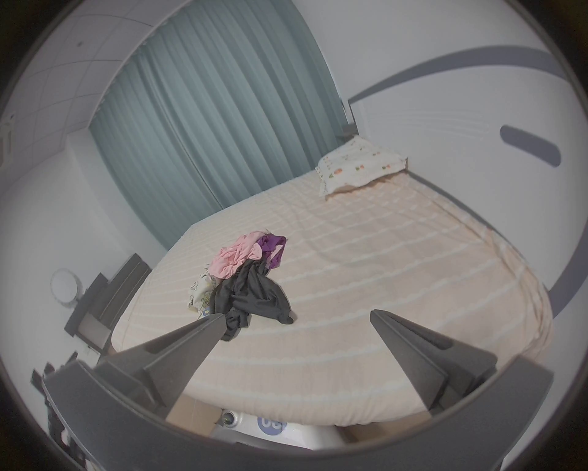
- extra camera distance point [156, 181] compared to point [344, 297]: 1.33 m
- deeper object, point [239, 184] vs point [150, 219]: Point [150, 219]
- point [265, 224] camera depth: 0.83 m
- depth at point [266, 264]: 0.56 m
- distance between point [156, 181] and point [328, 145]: 2.26 m
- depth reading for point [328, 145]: 1.50 m
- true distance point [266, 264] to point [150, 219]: 2.74 m
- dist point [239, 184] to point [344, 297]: 1.72 m
